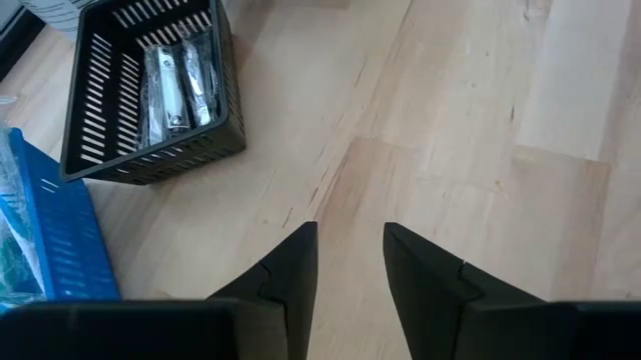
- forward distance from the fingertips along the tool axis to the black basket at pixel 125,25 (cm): 19.3
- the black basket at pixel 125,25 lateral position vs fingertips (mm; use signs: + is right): -172
